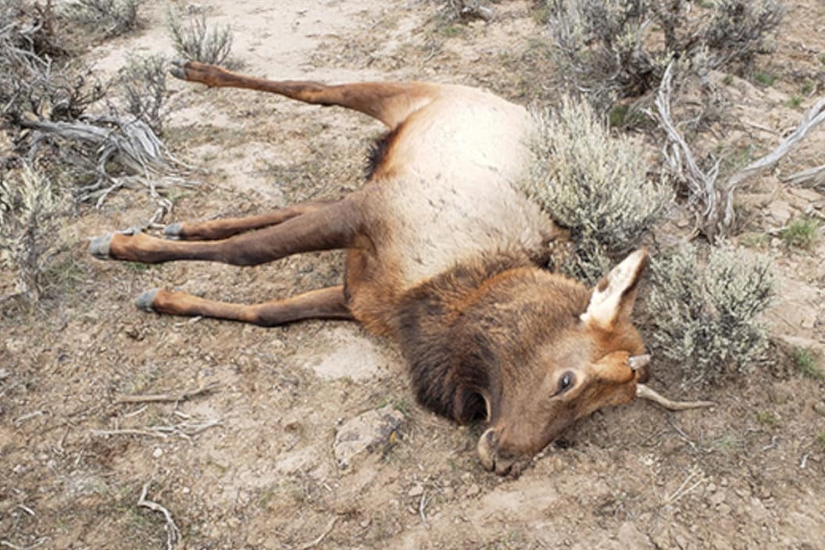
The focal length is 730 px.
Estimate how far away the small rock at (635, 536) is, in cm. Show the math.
Opposite edges: (617, 538), (648, 538)
Actual size ≈ 12.9 cm
Apparent size = 648 - 617 = 31 px
Depth = focal length * actual size / apparent size = 730 * 12.9 / 31 = 303.8 cm
